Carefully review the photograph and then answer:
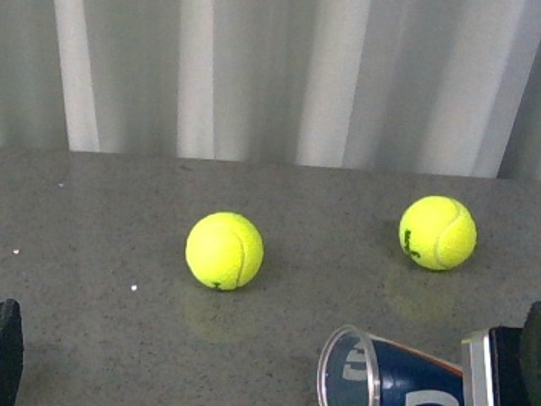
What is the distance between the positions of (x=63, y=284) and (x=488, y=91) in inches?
19.65

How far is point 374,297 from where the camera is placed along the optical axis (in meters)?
0.553

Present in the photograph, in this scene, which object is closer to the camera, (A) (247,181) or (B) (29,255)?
(B) (29,255)

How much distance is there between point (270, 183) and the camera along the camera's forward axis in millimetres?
715

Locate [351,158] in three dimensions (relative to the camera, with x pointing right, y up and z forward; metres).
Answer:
(0.098, 0.054, 0.759)

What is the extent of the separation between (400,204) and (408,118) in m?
0.113

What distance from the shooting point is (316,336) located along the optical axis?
1.646 ft

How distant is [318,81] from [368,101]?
64mm

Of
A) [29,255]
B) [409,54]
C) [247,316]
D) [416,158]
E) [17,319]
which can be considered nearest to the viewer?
[17,319]

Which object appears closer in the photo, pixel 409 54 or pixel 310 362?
pixel 310 362

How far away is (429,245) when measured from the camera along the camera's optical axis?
57.4 centimetres

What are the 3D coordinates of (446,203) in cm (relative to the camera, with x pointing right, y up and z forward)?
(16.2, 0.0, 58.5)

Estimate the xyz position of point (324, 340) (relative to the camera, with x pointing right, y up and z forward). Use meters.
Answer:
(0.042, -0.111, 0.497)

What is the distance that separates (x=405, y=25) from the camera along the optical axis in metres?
0.677

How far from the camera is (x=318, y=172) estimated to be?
0.748 meters

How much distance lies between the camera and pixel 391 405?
363 mm

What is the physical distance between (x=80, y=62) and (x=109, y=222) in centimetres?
19.0

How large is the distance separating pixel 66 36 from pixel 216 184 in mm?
233

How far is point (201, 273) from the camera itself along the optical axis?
52.1 cm

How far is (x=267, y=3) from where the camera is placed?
0.660 metres

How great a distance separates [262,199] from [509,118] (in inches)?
12.01

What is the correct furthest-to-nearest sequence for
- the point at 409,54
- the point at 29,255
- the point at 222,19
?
the point at 409,54 > the point at 222,19 > the point at 29,255

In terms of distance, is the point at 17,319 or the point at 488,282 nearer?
the point at 17,319
